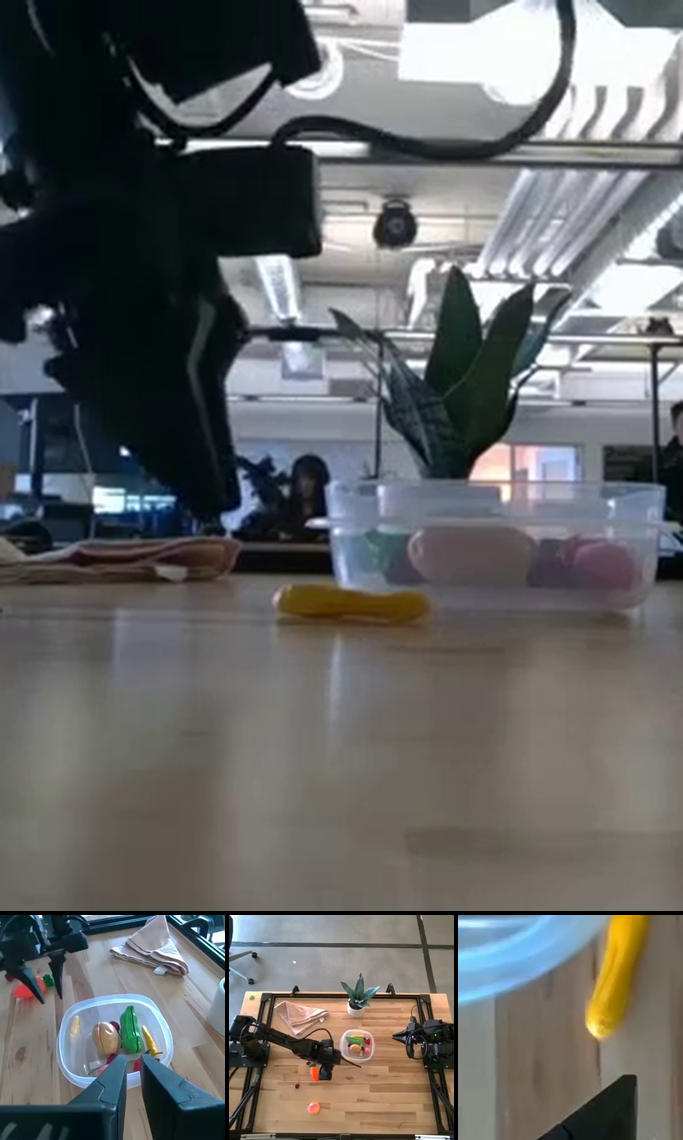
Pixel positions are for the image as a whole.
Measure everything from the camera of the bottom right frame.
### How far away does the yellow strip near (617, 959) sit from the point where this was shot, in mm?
153 millimetres

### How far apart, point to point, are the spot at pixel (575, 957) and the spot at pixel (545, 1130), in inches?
2.8 inches

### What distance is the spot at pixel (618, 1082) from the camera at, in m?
0.100 metres

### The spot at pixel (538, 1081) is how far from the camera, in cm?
16.6 centimetres

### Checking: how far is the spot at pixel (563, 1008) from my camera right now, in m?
0.165 metres

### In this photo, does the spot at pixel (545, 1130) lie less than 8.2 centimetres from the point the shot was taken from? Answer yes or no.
no

